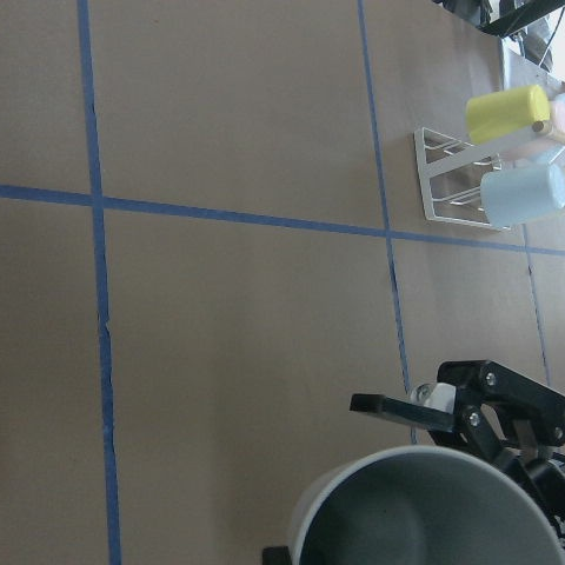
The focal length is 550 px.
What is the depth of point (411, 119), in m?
0.79
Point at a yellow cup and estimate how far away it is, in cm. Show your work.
Position in the image: (496, 114)
Opposite edges: (500, 92), (513, 130)
Size in pixels = √((513 - 500)² + (130 - 92)²) = 40 px
Actual size ≈ 5.3 cm
Depth = focal length · actual size / size in pixels = 550 · 5.3 / 40 = 72.9 cm
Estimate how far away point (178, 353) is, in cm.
48.1
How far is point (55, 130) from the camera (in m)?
0.44
